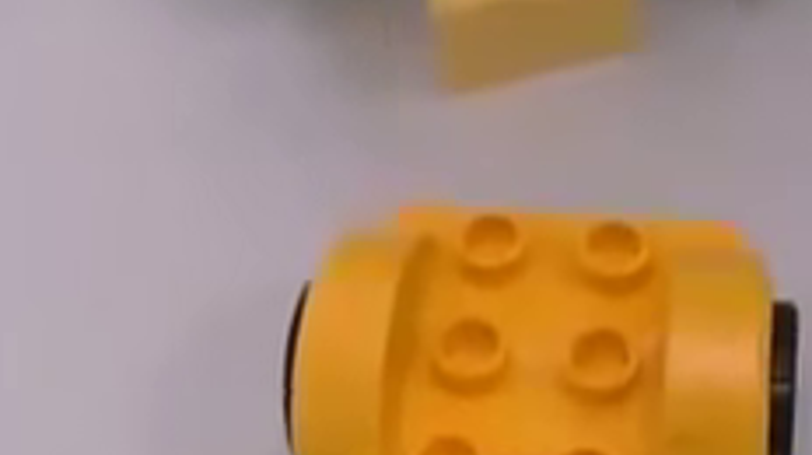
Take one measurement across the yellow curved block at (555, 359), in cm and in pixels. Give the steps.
Actual size ≈ 5.4 cm
Edge pixels: (303, 324), (768, 389)
Apparent size = √((768 - 303)² + (389 - 324)²) = 470 px
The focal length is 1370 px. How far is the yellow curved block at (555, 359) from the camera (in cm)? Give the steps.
Distance from the camera = focal length × actual size / apparent size = 1370 × 5.4 / 470 = 15.7 cm
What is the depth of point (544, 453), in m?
0.159
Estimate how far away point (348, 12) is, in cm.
24.4
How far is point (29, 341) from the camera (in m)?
0.209
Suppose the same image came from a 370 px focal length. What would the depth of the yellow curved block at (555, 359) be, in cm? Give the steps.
Distance from the camera = focal length × actual size / apparent size = 370 × 5.4 / 470 = 4.3 cm
